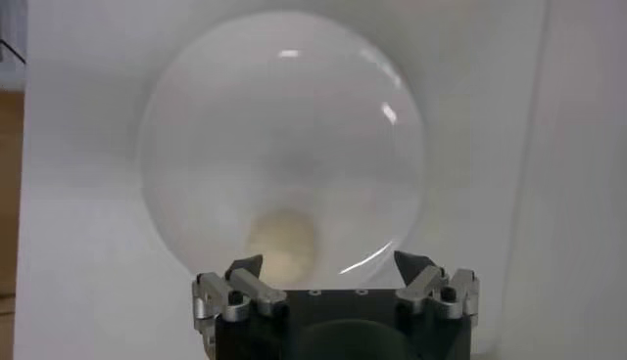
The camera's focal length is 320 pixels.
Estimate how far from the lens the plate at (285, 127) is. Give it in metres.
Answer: Approximately 0.364 m
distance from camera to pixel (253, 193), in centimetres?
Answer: Approximately 36.3 cm
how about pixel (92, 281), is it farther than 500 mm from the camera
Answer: No
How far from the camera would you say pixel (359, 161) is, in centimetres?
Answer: Approximately 38.9 cm
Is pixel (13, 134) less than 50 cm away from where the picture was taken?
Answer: No
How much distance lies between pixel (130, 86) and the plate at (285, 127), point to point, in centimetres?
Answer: Approximately 16.3 cm
